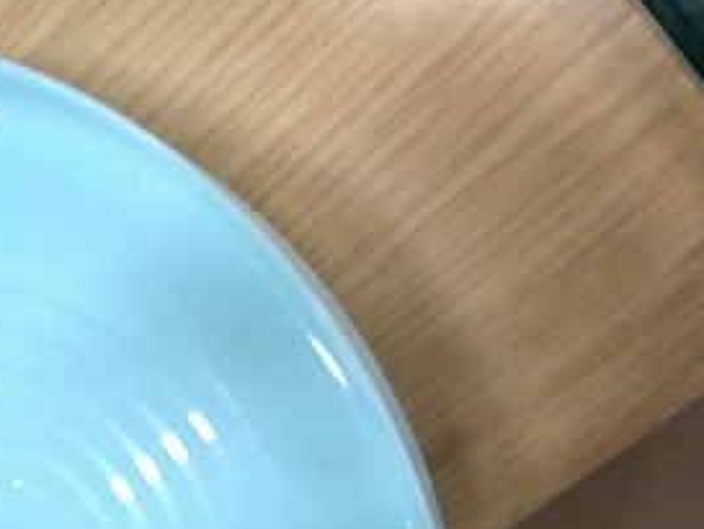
**The spot at pixel column 230, row 205 and the spot at pixel column 176, row 109: distance, in millimetres?**
30mm

**From the camera, how far is the spot at pixel column 176, row 109, in millimetres?**
176mm

**From the camera, how far is the spot at pixel column 297, row 138, in millimetres?**
171mm

**Where along the depth axis is the spot at pixel column 524, row 403, counting from the camera, in millimetres?**
172mm

**I want to know how far the spot at pixel column 11, row 349 is from the camera. (Unit: millimetres)**
187mm

**camera to the spot at pixel column 230, row 205 distance pls
(Unit: millimetres)**
153mm

